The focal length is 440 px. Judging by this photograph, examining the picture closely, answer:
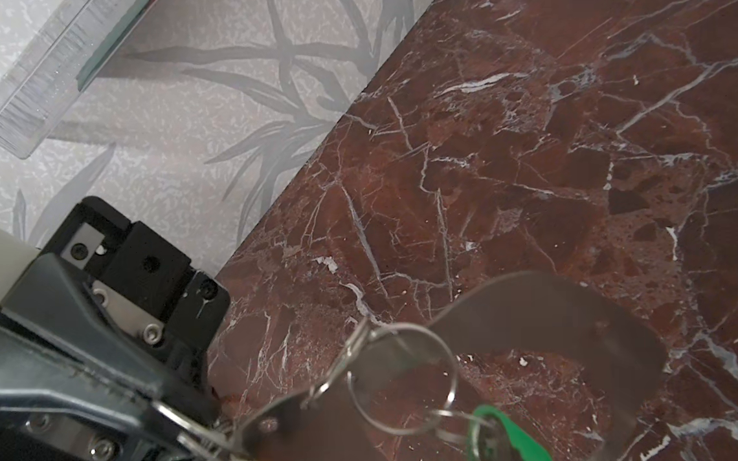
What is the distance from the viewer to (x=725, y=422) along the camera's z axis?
297 mm

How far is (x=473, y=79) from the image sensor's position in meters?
0.60

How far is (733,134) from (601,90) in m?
0.12

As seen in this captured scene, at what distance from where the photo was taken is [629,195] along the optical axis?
403mm

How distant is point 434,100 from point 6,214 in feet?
2.16

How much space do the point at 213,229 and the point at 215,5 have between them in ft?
1.16

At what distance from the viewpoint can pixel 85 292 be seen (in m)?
0.11

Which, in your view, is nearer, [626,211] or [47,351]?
[47,351]

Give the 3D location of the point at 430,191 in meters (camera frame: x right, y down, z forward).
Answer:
(0.066, -0.042, 0.537)

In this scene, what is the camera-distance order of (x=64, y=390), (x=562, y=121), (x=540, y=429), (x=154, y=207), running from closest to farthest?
1. (x=64, y=390)
2. (x=540, y=429)
3. (x=562, y=121)
4. (x=154, y=207)

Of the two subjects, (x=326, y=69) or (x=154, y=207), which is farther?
(x=326, y=69)

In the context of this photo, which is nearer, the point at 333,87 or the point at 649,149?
the point at 649,149

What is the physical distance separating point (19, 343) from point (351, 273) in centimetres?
44.3

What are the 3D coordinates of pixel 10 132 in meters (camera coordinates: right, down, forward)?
(-0.446, -0.116, 0.474)

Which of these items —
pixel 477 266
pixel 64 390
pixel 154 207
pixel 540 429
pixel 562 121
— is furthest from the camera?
pixel 154 207

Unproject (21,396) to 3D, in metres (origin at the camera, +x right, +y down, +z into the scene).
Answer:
(-0.083, 0.037, 0.090)

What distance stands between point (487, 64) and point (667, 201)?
0.949 ft

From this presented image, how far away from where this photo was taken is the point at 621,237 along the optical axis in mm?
389

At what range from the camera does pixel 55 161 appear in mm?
601

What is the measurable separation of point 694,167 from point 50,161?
0.76 m

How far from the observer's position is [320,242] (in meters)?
0.61

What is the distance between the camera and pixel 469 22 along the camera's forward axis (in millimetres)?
675

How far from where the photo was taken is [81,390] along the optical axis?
0.282ft
